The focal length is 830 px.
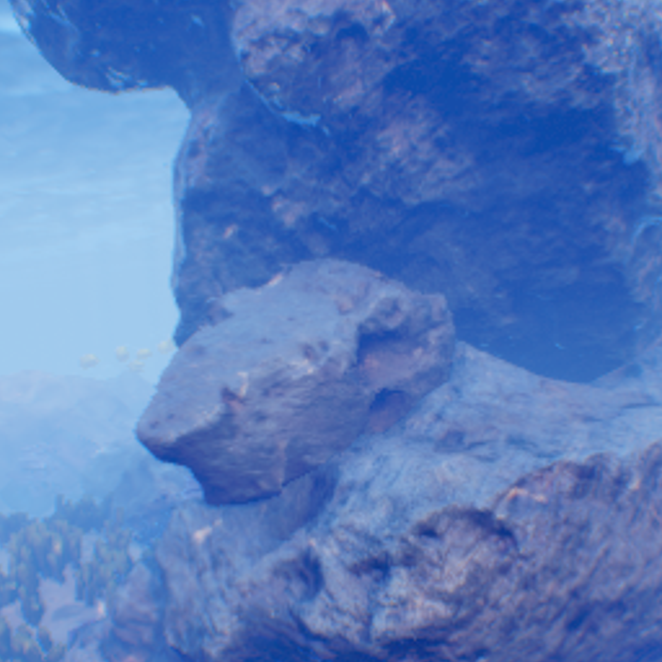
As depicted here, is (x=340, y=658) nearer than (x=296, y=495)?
Yes

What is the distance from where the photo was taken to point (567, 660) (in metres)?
7.56

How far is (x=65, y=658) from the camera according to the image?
9.49 m

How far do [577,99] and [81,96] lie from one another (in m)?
21.9

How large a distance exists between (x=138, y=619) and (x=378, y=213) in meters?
5.71

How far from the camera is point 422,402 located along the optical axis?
9.56 m

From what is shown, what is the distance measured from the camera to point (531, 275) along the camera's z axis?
34.5 ft

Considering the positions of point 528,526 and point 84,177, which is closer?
point 528,526

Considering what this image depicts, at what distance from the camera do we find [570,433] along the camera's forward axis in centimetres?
853

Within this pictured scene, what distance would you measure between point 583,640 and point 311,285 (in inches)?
193

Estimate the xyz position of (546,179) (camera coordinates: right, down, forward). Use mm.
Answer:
(2515, -1711, 9598)

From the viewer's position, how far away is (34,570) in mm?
12681

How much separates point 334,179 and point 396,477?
3.90m

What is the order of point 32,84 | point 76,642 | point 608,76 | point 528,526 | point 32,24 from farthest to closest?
point 32,84 > point 32,24 > point 76,642 > point 608,76 > point 528,526

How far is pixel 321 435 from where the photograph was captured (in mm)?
8795

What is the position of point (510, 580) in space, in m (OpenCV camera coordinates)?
(1.58, 2.19, 7.00)

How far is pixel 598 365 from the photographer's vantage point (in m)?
11.5

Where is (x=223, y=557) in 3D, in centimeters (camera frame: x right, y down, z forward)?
(-104, 225, 806)

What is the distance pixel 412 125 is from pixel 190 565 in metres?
5.43

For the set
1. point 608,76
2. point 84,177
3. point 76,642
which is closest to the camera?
point 608,76

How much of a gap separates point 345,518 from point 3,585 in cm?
722

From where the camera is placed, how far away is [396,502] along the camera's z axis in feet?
23.9

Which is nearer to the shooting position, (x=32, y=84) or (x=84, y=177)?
(x=32, y=84)
